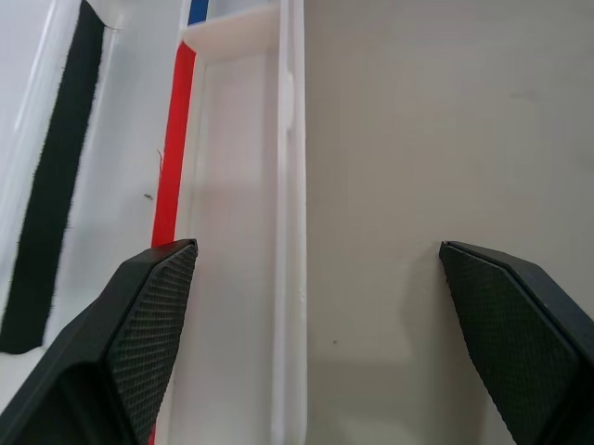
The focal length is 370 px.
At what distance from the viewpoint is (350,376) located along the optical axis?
0.10 metres

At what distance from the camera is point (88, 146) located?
0.432ft

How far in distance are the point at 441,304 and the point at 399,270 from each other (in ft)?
0.05

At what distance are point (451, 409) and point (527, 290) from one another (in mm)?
39

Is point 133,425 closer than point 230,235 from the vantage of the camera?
Yes

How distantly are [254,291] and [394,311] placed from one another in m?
0.04

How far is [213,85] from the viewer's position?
0.13m

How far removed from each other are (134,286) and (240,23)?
96mm

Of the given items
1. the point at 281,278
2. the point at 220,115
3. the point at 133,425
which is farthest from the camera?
the point at 220,115

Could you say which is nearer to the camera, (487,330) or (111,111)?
(487,330)

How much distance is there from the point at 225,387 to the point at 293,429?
0.02 metres

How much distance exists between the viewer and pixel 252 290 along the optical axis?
4.11 inches

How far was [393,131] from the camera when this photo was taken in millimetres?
112

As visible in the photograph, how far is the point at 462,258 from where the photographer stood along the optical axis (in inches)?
3.45

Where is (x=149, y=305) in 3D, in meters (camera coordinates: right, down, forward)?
(-0.027, 0.015, 0.068)

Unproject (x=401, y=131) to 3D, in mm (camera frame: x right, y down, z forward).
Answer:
(32, -28, 111)

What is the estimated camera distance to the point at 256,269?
0.349 feet

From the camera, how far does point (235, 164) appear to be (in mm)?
120

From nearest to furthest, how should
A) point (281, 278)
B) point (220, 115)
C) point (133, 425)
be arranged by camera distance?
point (133, 425) → point (281, 278) → point (220, 115)

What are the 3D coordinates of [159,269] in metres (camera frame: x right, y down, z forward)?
(-0.027, 0.009, 0.074)

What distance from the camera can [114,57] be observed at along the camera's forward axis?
5.63 inches
